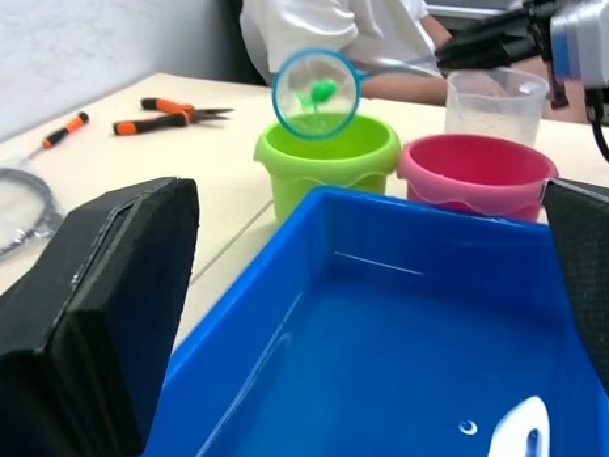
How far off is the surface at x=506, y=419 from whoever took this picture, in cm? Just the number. 26.2
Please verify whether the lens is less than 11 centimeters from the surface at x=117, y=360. Yes
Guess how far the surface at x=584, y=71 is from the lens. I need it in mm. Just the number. 338
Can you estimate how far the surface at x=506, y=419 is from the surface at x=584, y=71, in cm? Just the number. 23.8
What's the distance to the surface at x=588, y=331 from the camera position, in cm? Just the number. 8.1
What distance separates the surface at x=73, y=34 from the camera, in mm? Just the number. 714
